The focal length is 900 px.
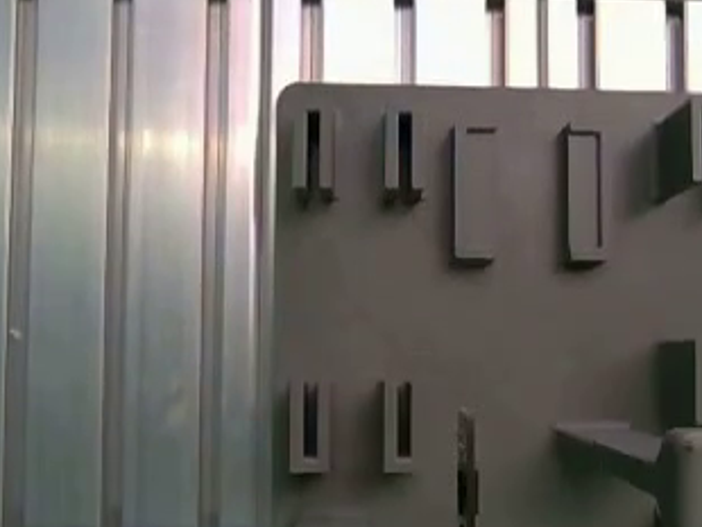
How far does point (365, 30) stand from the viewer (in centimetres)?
38.9

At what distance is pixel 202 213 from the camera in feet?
1.244

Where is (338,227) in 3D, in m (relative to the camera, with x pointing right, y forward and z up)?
(-0.005, 0.372, 0.014)

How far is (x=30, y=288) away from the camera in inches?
14.80

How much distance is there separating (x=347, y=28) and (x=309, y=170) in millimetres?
72

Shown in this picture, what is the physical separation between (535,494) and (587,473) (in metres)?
0.023

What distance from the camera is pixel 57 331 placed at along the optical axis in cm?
37.4

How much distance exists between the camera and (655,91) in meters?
0.379

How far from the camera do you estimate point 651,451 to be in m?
0.268

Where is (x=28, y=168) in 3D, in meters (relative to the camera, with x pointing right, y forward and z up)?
(-0.133, 0.382, 0.039)

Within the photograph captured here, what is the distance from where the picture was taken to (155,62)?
38.7cm

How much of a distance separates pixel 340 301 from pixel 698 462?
0.575ft

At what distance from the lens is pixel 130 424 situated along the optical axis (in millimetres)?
369

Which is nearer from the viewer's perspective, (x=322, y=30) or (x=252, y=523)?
(x=252, y=523)

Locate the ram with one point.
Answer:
(469, 516)

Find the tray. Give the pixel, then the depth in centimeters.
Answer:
(501, 338), 36.7 centimeters

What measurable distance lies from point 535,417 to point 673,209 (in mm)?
106

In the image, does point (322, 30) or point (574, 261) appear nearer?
point (574, 261)
